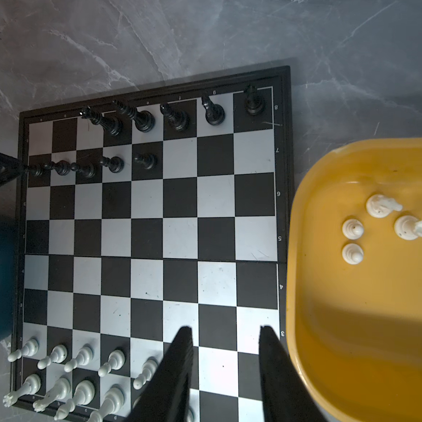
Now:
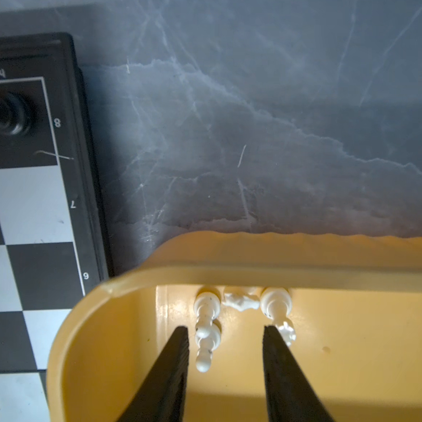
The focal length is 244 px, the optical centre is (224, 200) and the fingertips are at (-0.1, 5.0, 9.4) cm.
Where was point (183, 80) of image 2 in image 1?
[339, 89]
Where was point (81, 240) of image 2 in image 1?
[279, 171]
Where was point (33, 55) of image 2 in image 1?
[270, 76]
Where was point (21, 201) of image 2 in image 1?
[248, 149]
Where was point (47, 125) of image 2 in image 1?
[270, 109]
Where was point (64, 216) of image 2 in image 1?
[271, 157]
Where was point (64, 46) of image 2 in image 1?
[287, 71]
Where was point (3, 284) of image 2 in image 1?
[227, 199]
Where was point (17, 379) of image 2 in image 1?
[221, 267]
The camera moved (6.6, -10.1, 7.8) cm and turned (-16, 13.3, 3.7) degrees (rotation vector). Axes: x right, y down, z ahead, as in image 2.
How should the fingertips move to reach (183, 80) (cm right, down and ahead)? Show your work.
Same point in image 1: (339, 89)
Lens distortion: small
With the camera's turn undone = (339, 89) rotated by (16, -13.3, -3.7) degrees = (280, 0)
Shift in x = 280 - 183 = 97 px
Pixels from centre = 280 - 224 = 56 px
Depth = (focal length * move right - pixels from centre * move ahead) / shift = (244 * 6.6 - 56 * 7.8) / 97 = (1610.4 - 436.8) / 97 = 1173.6 / 97 = 12.1 cm
Right of the camera ~ -2.0 cm
Down from the camera ~ -5.6 cm
From the fingertips = (right, down, depth) - fingertips = (-2.0, -5.6, 12.1) - (-0.1, 5.0, 9.4) = (-1.9, -10.6, 2.7) cm
Between the fingers? no
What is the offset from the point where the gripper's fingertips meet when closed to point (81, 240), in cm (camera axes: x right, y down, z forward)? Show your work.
Same point in image 1: (279, 171)
Lens distortion: small
With the camera's turn undone = (279, 171) rotated by (16, -13.3, -3.7) degrees = (219, 97)
Shift in y = 97 - 240 = -143 px
Pixels from centre = 97 - 200 = -103 px
Depth = (focal length * move down - pixels from centre * move ahead) / shift = (244 * (-10.1) - (-103) * 7.8) / (-143) = (-2464.4 - (-803.4)) / (-143) = -1661 / (-143) = 11.6 cm
Right of the camera = (x - centre x) * depth / focal length = (81 - 224) * 11.6 / 244 = -6.8 cm
Down from the camera = (y - centre y) * depth / focal length = (240 - 200) * 11.6 / 244 = 1.9 cm
From the fingertips = (right, down, depth) - fingertips = (-6.8, 1.9, 11.6) - (-0.1, 5.0, 9.4) = (-6.7, -3.1, 2.2) cm
Between the fingers? no
